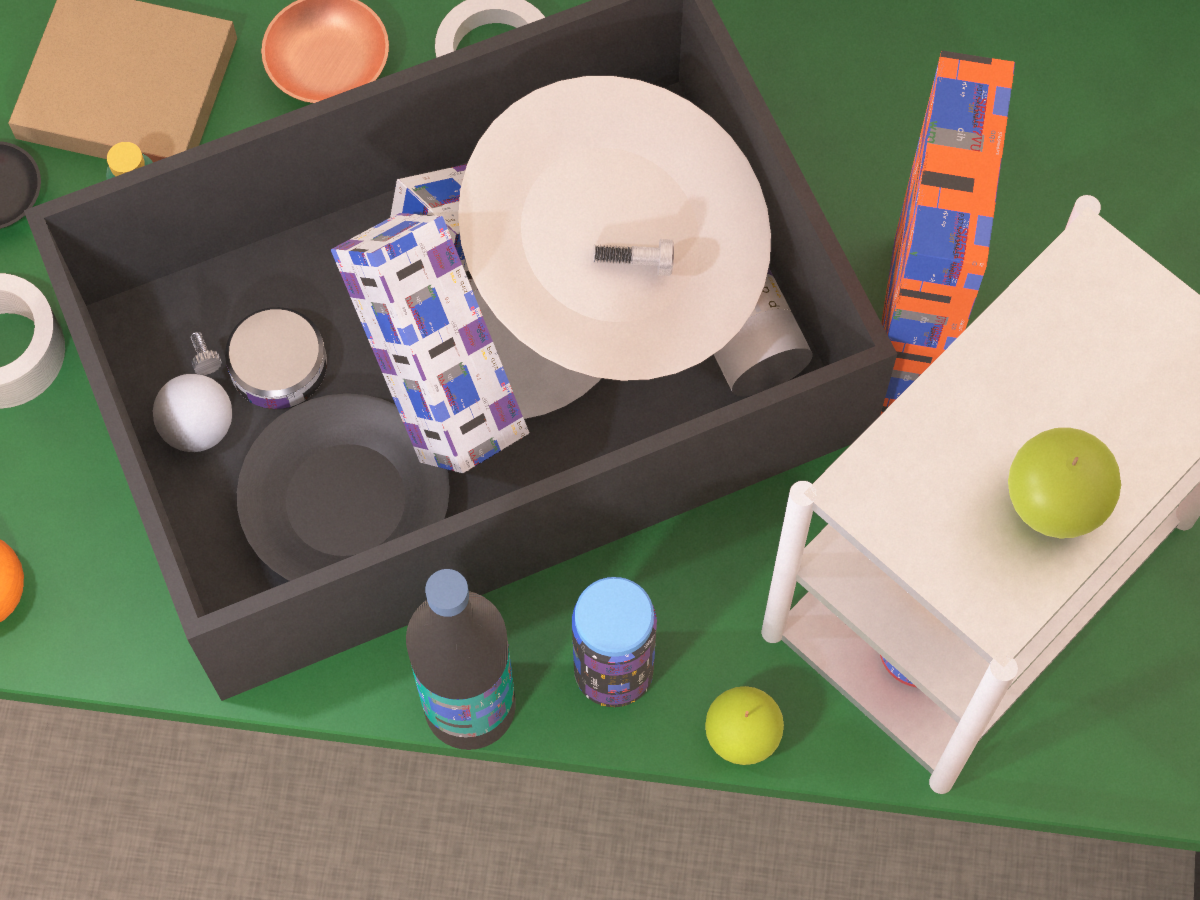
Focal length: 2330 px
<question>What depth does the camera see the point at (922,824) at?
(A) 4.84 metres (B) 2.72 metres (C) 8.62 metres</question>
<answer>(B) 2.72 metres</answer>
<question>In the actual world, the point at (674,246) is how far from the bowl at pixel (324,48)?
(A) 0.43 metres (B) 0.80 metres</question>
<answer>(A) 0.43 metres</answer>
<question>Camera-wise, the bowl at pixel (324,48) or the jar at pixel (614,642), which is closer?
(A) the jar (B) the bowl</question>
<answer>(A) the jar</answer>
<question>Looking at this photo, what's the depth of the plate at pixel (614,193)?
(A) 3.02 metres (B) 1.96 metres (C) 1.27 metres</question>
<answer>(B) 1.96 metres</answer>
<question>distance camera the bottle at pixel (461,663)
(A) 0.19 metres (B) 1.72 metres (C) 0.83 metres (D) 0.40 metres</question>
<answer>(B) 1.72 metres</answer>
<question>Looking at this photo, what's the depth of the point at (954,407)?
(A) 3.03 metres (B) 1.67 metres (C) 5.47 metres (D) 0.93 metres</question>
<answer>(B) 1.67 metres</answer>
<question>What's the distance to the point at (480,6) from the camera position?
(A) 1.16 metres (B) 2.15 metres</question>
<answer>(B) 2.15 metres</answer>
